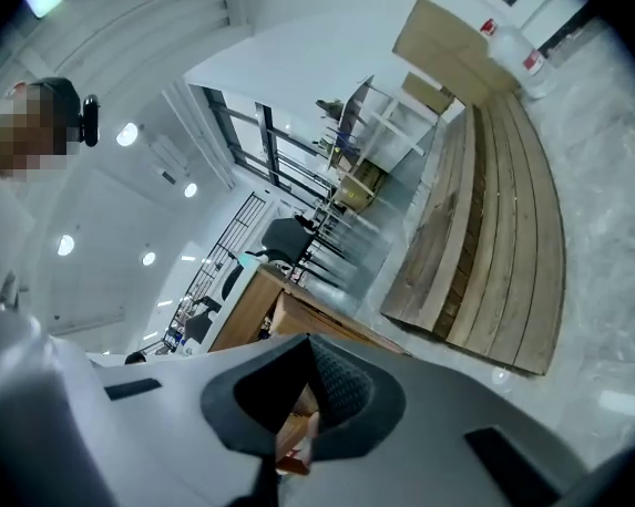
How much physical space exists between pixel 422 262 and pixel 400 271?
0.494 feet

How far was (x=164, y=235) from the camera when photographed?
4953mm

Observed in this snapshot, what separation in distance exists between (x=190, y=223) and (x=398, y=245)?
7.32m

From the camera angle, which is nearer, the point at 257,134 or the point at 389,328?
the point at 389,328

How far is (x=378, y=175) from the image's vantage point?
2.17 meters

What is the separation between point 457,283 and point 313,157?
3706mm

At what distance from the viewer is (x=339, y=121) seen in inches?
48.81

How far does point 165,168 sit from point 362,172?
543.8 cm

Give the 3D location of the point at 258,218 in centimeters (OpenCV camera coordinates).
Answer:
(-225.2, -134.8, 615.4)

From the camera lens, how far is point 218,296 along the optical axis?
5674 mm

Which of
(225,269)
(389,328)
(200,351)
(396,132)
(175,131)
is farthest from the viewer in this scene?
(225,269)

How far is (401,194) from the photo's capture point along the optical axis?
1.20 meters

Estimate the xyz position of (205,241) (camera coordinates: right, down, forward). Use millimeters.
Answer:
(-4318, -453, 5730)

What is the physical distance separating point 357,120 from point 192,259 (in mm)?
6911

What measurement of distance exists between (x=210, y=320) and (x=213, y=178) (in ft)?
21.61

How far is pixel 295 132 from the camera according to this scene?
2.95 metres

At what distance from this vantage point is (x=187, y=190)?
4.71 m

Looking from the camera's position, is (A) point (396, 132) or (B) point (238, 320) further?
(A) point (396, 132)

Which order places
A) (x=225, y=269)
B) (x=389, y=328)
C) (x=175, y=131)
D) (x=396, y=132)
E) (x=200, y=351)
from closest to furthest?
1. (x=200, y=351)
2. (x=389, y=328)
3. (x=396, y=132)
4. (x=175, y=131)
5. (x=225, y=269)

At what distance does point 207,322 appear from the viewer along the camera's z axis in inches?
43.55

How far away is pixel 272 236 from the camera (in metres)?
1.60

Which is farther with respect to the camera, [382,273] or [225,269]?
[225,269]

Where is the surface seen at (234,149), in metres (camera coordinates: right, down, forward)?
(-2.761, -3.489, 4.736)
